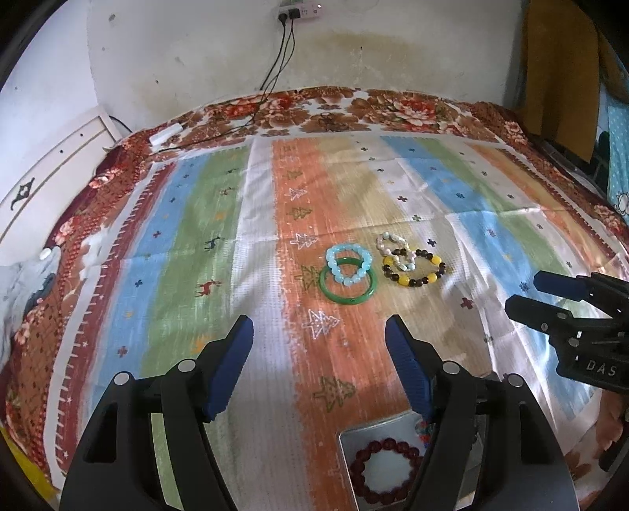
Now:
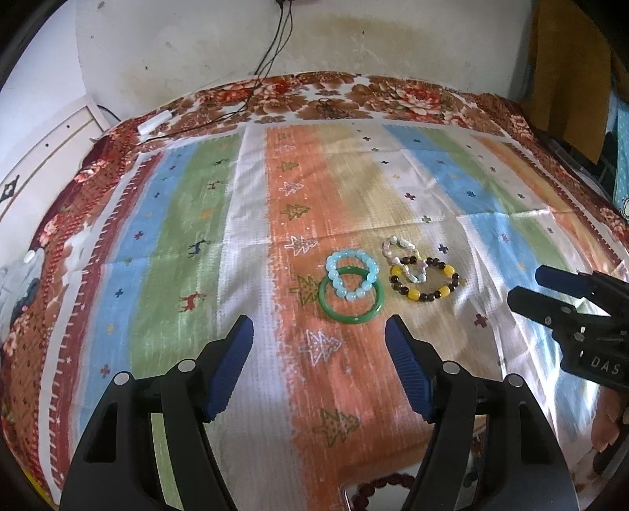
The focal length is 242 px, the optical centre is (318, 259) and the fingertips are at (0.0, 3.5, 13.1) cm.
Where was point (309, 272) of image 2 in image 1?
[311, 263]
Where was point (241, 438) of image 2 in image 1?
[248, 403]
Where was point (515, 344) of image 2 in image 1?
[502, 324]
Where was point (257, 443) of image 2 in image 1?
[262, 409]
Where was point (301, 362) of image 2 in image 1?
[303, 336]
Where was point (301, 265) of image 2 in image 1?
[304, 257]
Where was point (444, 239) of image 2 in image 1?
[433, 234]
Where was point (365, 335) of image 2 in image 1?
[360, 314]
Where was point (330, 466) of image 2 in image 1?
[328, 431]
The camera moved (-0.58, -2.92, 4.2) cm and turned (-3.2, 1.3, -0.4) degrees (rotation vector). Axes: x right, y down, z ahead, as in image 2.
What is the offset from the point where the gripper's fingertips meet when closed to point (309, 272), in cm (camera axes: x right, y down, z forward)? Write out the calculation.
Same point in image 1: (311, 263)
Lens distortion: small
With the camera's turn undone = (311, 263) rotated by (3.2, -1.3, 0.4) degrees = (306, 249)
Shift in y = 249 - 272 = -23 px
Pixels from centre = 249 - 259 = -10 px
Depth = (focal length * move down - pixels from centre * move ahead) / shift = (242 * (-2.92) - (-10) * 4.2) / (-23) = (-706.64 - (-42)) / (-23) = -664.64 / (-23) = 28.9 cm
Right of the camera = (x - centre x) * depth / focal length = (309 - 318) * 28.9 / 242 = -1.1 cm
Down from the camera = (y - centre y) * depth / focal length = (272 - 259) * 28.9 / 242 = 1.6 cm
From the fingertips = (right, down, depth) - fingertips = (-1.1, 1.6, 28.9) - (0.0, 3.5, 13.1) = (-1.1, -1.9, 15.8) cm
Would closing now pinch that exact spot? no
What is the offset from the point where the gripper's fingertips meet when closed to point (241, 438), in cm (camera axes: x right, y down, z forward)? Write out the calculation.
Same point in image 1: (248, 403)
Lens distortion: too large to triangulate
Depth by eye ~ 16.3 cm
Right of the camera ~ -6.8 cm
Down from the camera ~ 15.8 cm
From the fingertips = (right, down, depth) - fingertips = (-6.8, 15.8, 16.3) - (0.0, 3.5, 13.1) = (-6.8, 12.3, 3.2) cm
Would closing now pinch that exact spot? no
